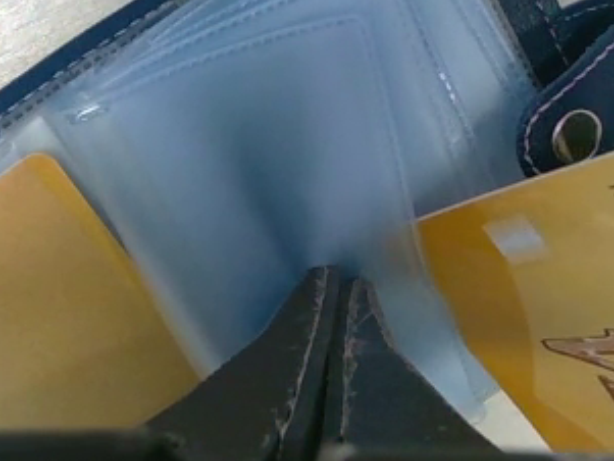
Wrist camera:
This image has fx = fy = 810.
(1) Range to the point at (221, 319)?
Solution: Maybe 14 centimeters.
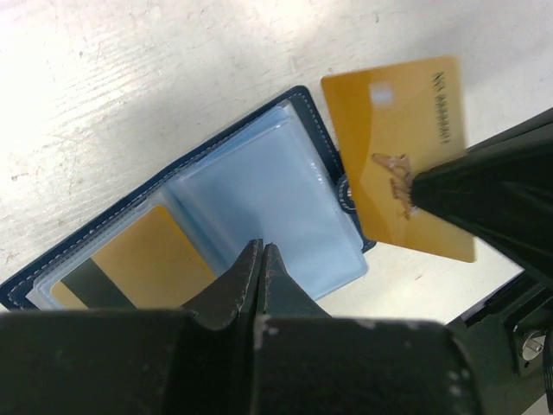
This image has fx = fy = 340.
(2) Range to the point at (189, 154)?
Solution: Maybe 16 centimeters.
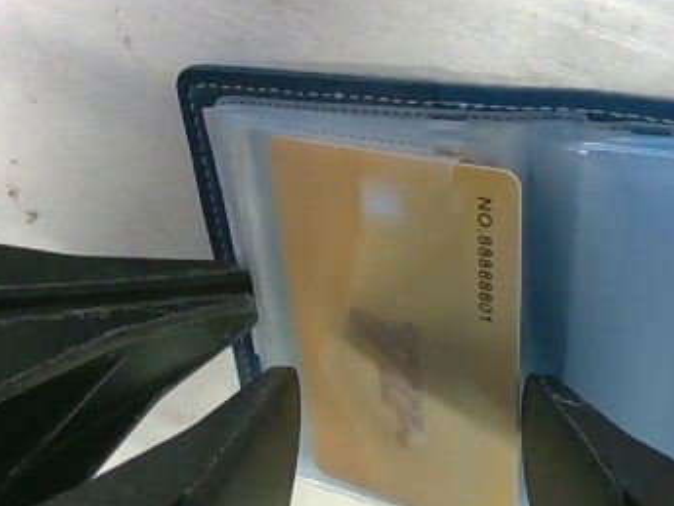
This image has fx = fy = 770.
(3) Range to the point at (565, 376)?
Solution: Maybe 14 centimeters.
